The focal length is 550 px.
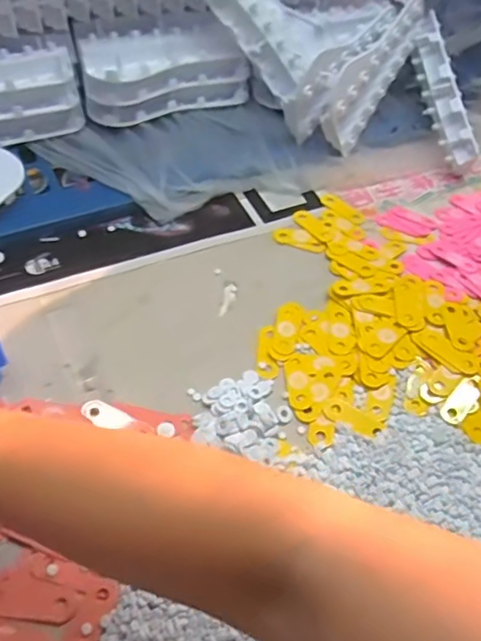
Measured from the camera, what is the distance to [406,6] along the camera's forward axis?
28.47 inches

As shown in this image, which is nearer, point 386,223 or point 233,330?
point 233,330

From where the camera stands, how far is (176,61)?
724mm

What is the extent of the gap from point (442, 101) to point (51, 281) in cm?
56.4

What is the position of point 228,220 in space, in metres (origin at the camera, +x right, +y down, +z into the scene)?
(-0.015, -0.124, 0.681)

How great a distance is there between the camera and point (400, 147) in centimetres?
78.3

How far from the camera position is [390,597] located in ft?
0.668

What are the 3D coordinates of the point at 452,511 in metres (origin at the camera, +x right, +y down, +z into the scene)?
(0.175, 0.159, 0.458)

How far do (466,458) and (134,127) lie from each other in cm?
57.3

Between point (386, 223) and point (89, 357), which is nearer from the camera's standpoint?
point (89, 357)

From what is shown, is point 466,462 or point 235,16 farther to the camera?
point 235,16

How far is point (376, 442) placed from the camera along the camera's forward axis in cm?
49.4

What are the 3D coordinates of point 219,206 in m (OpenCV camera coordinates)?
(-0.026, -0.144, 0.698)

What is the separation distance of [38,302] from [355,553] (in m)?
0.459

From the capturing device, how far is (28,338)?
1.802 ft

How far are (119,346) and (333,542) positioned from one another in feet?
1.253

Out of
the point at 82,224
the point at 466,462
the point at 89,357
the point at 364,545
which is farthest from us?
the point at 82,224

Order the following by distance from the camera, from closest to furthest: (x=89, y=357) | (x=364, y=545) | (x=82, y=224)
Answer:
1. (x=364, y=545)
2. (x=89, y=357)
3. (x=82, y=224)

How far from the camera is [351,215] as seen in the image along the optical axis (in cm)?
69.9

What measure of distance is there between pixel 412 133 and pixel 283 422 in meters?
0.508

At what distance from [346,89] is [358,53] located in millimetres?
59

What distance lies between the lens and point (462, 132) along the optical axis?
730 mm

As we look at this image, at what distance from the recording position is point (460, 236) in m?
0.693
